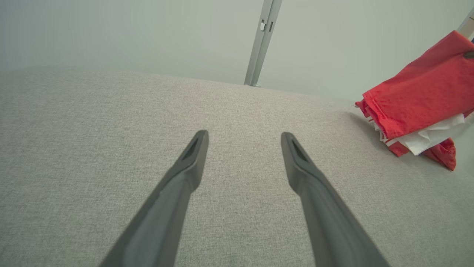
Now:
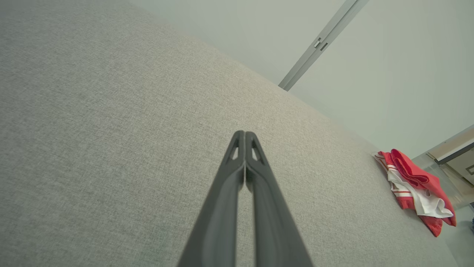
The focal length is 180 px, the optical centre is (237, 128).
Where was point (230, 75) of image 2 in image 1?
[171, 97]
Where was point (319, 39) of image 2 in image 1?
[262, 21]
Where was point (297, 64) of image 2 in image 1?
[252, 53]
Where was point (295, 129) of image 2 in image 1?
[258, 124]
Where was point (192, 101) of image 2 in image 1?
[124, 146]
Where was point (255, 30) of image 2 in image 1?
[196, 38]
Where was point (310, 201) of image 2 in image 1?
[291, 201]
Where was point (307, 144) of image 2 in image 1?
[275, 136]
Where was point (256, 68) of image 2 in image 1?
[215, 73]
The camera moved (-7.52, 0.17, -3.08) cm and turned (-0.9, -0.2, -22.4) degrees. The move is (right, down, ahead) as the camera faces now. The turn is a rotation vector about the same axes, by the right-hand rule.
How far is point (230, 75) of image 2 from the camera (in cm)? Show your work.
Match in image 1: (171, 97)
Lens distortion: small
Corrected for the turn = (171, 97) rotated by (0.9, 0.2, 22.4) degrees = (189, 71)
Parallax in x = 189 − 230 = -41 px
Pixels from centre = 189 − 237 = -48 px
Depth = (focal length × move right − pixels from centre × move ahead) ÷ parallax = (180 × (-7.52) − (-48) × (-3.08)) ÷ (-41) = (-1353.6 − 147.84) ÷ (-41) = -1501.44 ÷ (-41) = 36.6 cm
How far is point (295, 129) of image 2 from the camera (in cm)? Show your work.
Match in image 1: (258, 124)
Lens distortion: small
Corrected for the turn = (258, 124) rotated by (0.9, 0.2, 22.4) degrees = (259, 130)
Parallax in x = 259 − 295 = -36 px
Pixels from centre = 259 − 237 = 22 px
Depth = (focal length × move right − pixels from centre × move ahead) ÷ parallax = (180 × (-7.52) − 22 × (-3.08)) ÷ (-36) = (-1353.6 − (-67.76)) ÷ (-36) = -1285.84 ÷ (-36) = 35.7 cm
